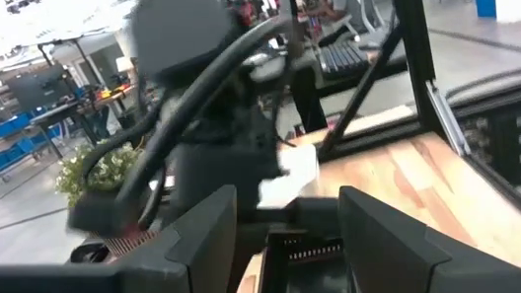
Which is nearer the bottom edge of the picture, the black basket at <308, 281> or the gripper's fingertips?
the black basket at <308, 281>

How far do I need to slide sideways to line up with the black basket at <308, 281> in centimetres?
right 5.6

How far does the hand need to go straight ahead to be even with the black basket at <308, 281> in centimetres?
24.9

